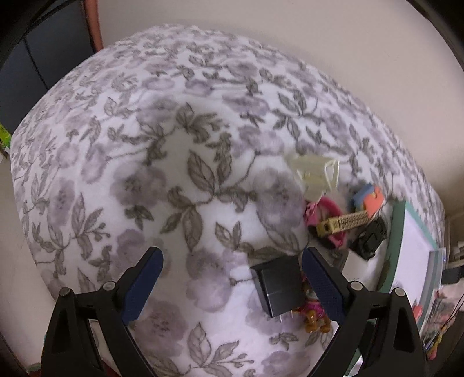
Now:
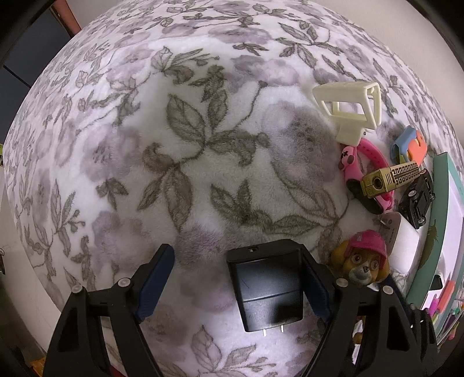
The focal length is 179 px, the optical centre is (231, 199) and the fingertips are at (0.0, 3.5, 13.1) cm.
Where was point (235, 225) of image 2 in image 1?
[229, 250]
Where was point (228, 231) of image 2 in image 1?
[225, 254]
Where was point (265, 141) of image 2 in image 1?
[254, 196]
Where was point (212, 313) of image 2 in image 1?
[207, 313]
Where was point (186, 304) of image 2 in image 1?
[189, 305]
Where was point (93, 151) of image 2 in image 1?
[124, 180]
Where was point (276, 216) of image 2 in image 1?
[257, 246]
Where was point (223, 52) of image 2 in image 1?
[232, 120]
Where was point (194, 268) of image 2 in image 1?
[199, 278]
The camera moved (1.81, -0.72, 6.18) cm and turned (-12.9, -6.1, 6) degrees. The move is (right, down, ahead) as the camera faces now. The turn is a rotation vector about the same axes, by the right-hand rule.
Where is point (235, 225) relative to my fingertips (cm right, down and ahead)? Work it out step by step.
In image 1: (229, 250)
Lens distortion: too large to triangulate
Estimated depth ~ 11.9 cm
Right of the camera = (x - centre x) * depth / focal length = (235 - 231) * 11.9 / 179 = 0.3 cm
Down from the camera = (y - centre y) * depth / focal length = (225 - 199) * 11.9 / 179 = 1.7 cm
Offset = (right, down, depth) - fingertips = (0.3, 1.7, 11.9) - (0.0, 3.5, 13.1) = (0.3, -1.8, -1.2) cm
Between the fingers? no
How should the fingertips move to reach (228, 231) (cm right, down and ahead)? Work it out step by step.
In image 1: (225, 254)
Lens distortion: small
Corrected for the turn = (225, 254) rotated by (12.9, 6.1, -6) degrees = (247, 212)
Shift in x = 247 - 228 = 19 px
Pixels from centre = 247 - 231 = 16 px
Depth = (focal length * move right - pixels from centre * move ahead) / shift = (179 * 1.81 - 16 * 6.18) / 19 = (323.99 - 98.88) / 19 = 225.11 / 19 = 11.8 cm
Right of the camera = (x - centre x) * depth / focal length = (228 - 231) * 11.8 / 179 = -0.2 cm
Down from the camera = (y - centre y) * depth / focal length = (231 - 199) * 11.8 / 179 = 2.1 cm
Offset = (right, down, depth) - fingertips = (-0.2, 2.1, 11.8) - (0.0, 3.5, 13.1) = (-0.2, -1.4, -1.3) cm
Between the fingers? maybe
